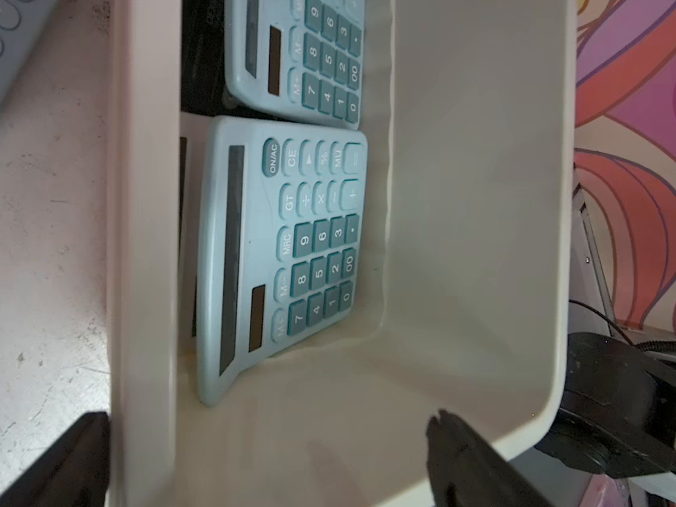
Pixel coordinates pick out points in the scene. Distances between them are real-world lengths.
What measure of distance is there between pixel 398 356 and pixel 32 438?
0.208m

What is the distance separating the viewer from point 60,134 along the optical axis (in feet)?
0.591

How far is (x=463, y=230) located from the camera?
0.260 m

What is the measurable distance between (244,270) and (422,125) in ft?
0.505

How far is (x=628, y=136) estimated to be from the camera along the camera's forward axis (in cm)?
52.6

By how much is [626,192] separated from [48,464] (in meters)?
0.651

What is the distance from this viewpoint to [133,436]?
0.092 m

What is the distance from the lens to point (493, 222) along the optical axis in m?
0.250

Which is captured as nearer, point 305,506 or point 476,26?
point 305,506

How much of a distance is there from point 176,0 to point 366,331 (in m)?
0.235

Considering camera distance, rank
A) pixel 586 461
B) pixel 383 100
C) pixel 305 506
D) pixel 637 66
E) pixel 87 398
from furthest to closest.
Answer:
pixel 637 66
pixel 586 461
pixel 383 100
pixel 87 398
pixel 305 506

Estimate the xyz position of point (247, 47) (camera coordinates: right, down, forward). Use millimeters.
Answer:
(-45, -95, 186)

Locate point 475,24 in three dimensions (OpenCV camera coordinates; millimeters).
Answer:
(80, -130, 250)

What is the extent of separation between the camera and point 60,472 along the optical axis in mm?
72

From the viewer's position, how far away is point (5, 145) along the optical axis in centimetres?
16.5

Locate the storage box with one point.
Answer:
[143,166]

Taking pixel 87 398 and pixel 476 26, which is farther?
pixel 476 26

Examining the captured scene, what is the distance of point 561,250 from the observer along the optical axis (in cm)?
23.2
